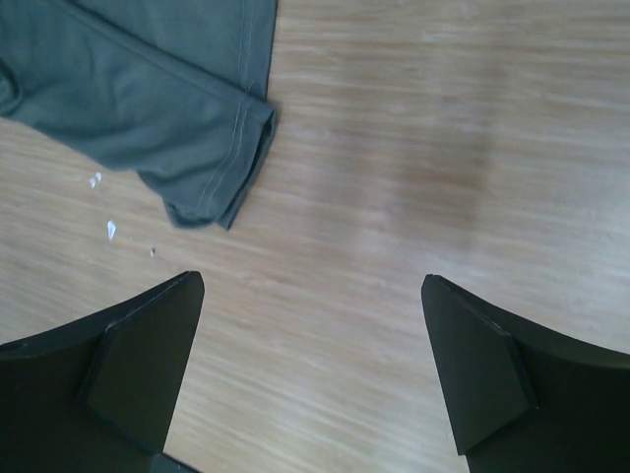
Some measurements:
which one is more distant the spot at pixel x=264, y=370 or the spot at pixel x=178, y=379
The spot at pixel x=264, y=370
In three-dimensional space, how far apart are the spot at pixel x=255, y=358 and the spot at pixel x=346, y=429?
Approx. 0.083 metres
From where the camera stands, is the spot at pixel x=147, y=355 or the spot at pixel x=255, y=358 closer?
The spot at pixel x=147, y=355
Quick one: depth of the spot at pixel x=468, y=153?
Approx. 0.194 metres
Range to the spot at pixel x=346, y=429?
Approx. 0.274 metres
From where this photo was taken, how far away is the spot at pixel x=243, y=297?
Approx. 0.281 metres
